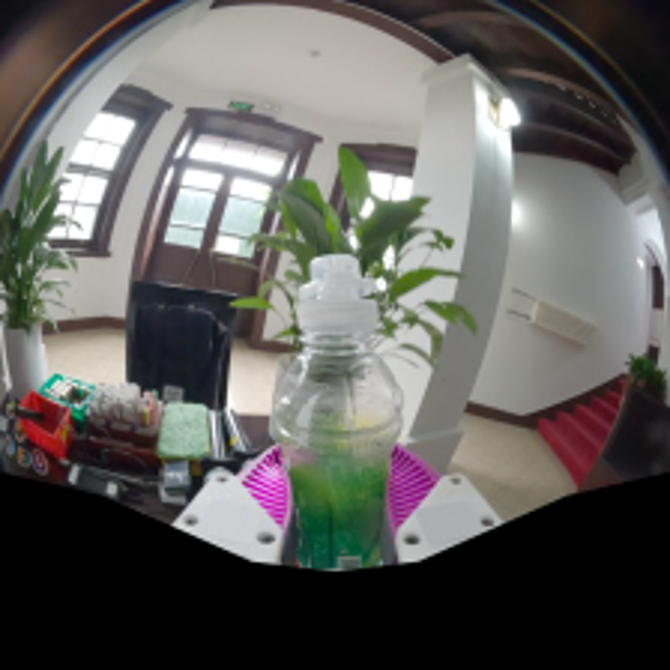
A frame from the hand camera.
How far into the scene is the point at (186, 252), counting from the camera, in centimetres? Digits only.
286
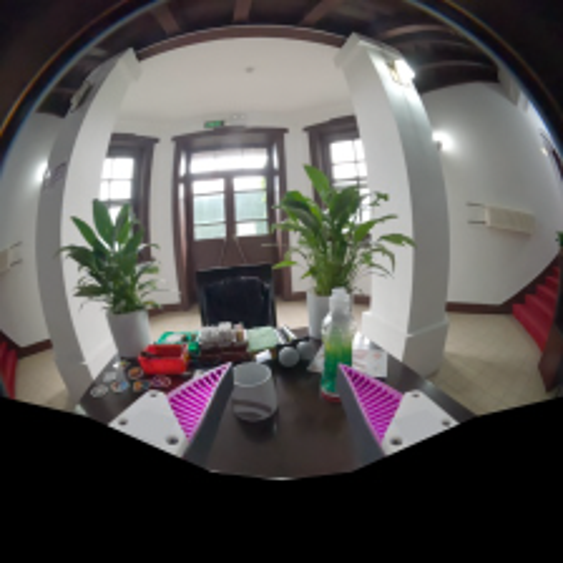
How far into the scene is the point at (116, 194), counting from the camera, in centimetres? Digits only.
250
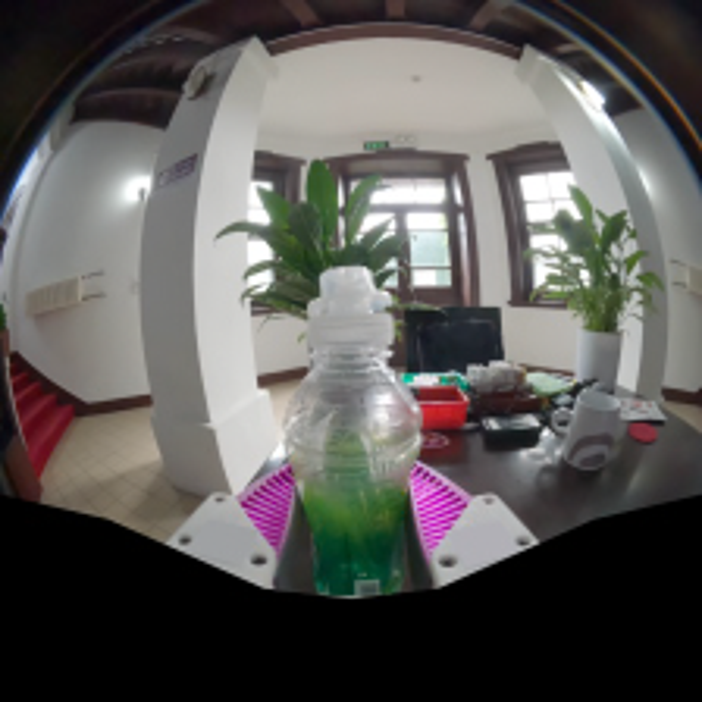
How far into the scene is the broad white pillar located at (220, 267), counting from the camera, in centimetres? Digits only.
103
